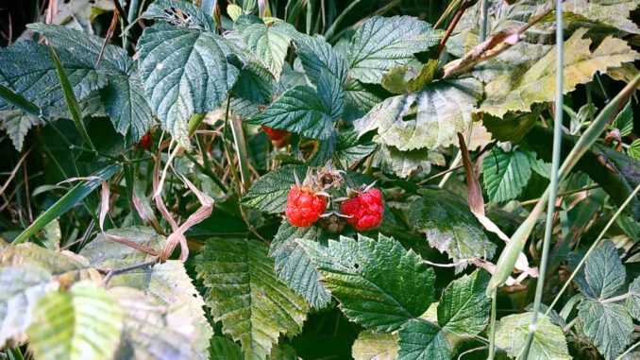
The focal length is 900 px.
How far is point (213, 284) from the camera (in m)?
0.42
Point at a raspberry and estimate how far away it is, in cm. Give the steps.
Pixel: (364, 210)
Edges: (346, 221), (381, 197)
Apparent span = sqrt((381 - 346)**2 + (221 - 197)**2) = 42 px
Actual span ~ 1.9 cm
Distance = focal length * actual span / apparent span = 900 * 1.9 / 42 = 40.7 cm
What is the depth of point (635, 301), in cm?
41.6
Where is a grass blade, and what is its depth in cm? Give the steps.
Pixel: (67, 201)
Edges: (11, 243), (118, 164)
Apparent span = sqrt((118 - 11)**2 + (243 - 164)**2) = 133 px
Actual span ~ 6.0 cm
Distance = focal length * actual span / apparent span = 900 * 6.0 / 133 = 40.6 cm
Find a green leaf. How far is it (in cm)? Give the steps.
Pixel: (374, 280)
Edges: (298, 242), (429, 304)
Apparent span = sqrt((429 - 298)**2 + (304 - 242)**2) = 145 px
Actual span ~ 6.4 cm
Distance = focal length * actual span / apparent span = 900 * 6.4 / 145 = 39.7 cm
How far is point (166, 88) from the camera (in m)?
0.39
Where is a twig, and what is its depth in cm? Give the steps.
Pixel: (127, 269)
Edges: (102, 280), (158, 259)
Apparent span = sqrt((158 - 102)**2 + (280 - 259)**2) = 60 px
Actual span ~ 2.4 cm
Distance = focal length * actual span / apparent span = 900 * 2.4 / 60 = 36.0 cm
